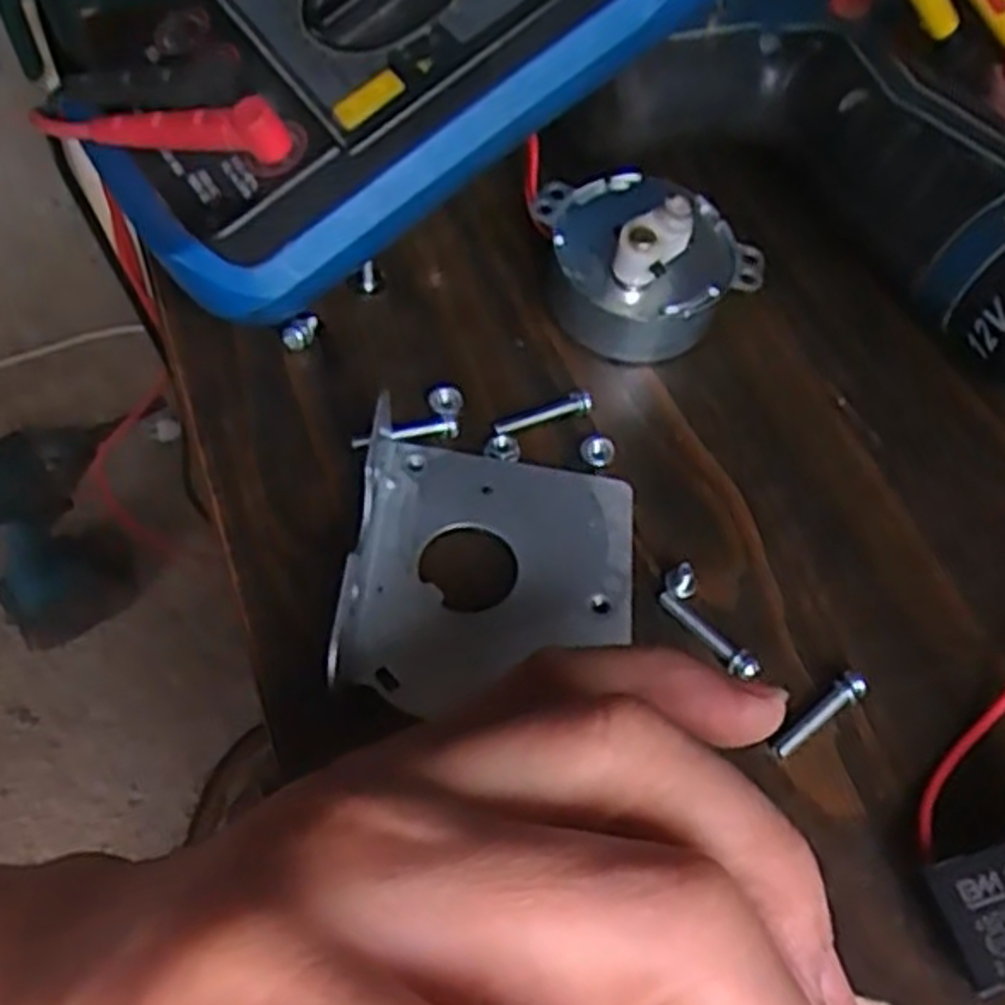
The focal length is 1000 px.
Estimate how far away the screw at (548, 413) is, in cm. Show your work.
Edge pixels: (493, 427), (592, 399)
Actual size: about 2.6 cm
Apparent size = sqrt((592 - 493)^2 + (427 - 399)^2) = 103 px
Distance from the camera = focal length * actual size / apparent size = 1000 * 2.6 / 103 = 25.2 cm
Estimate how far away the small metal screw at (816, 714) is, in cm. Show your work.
Edge pixels: (774, 757), (862, 676)
Actual size: about 2.6 cm
Apparent size = sqrt((862 - 774)^2 + (757 - 676)^2) = 120 px
Distance from the camera = focal length * actual size / apparent size = 1000 * 2.6 / 120 = 21.7 cm
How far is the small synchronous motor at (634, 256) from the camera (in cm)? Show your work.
Edge pixels: (549, 265), (764, 265)
Actual size: about 5.8 cm
Apparent size = 764 - 549 = 215 px
Distance from the camera = focal length * actual size / apparent size = 1000 * 5.8 / 215 = 27.0 cm
